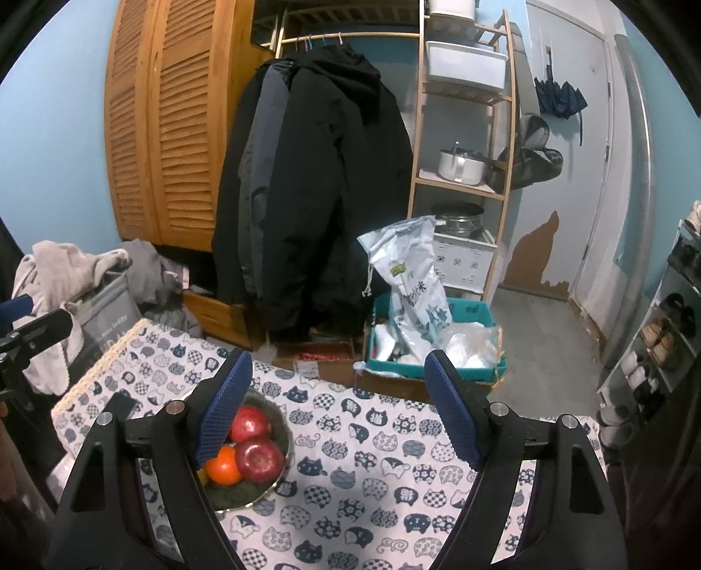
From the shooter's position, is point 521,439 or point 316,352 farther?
point 316,352

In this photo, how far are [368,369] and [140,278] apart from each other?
2.587 feet

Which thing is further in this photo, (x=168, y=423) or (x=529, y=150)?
(x=529, y=150)

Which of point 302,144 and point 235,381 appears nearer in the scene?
point 235,381

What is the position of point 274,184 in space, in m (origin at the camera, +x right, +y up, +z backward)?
(-0.147, 0.226, -0.575)

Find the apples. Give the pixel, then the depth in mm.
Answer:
(260, 457), 291 mm

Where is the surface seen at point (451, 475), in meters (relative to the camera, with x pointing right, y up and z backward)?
(0.183, -0.314, -0.331)

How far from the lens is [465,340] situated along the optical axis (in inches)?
23.20

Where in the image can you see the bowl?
(281, 472)

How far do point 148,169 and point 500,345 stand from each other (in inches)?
47.61

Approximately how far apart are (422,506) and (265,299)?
58.0 centimetres

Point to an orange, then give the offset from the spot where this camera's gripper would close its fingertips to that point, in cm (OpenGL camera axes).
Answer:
(222,468), offset (-16.4, -22.3, -16.0)

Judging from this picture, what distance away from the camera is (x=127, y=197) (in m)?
0.84

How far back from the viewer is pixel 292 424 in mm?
409

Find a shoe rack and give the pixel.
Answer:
(670, 323)

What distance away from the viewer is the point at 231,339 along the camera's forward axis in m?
1.00

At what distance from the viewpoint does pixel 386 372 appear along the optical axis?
58.1 centimetres

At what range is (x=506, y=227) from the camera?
0.95 m

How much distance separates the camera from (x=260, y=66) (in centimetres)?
56.2

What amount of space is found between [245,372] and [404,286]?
525mm

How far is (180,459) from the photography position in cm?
5.0
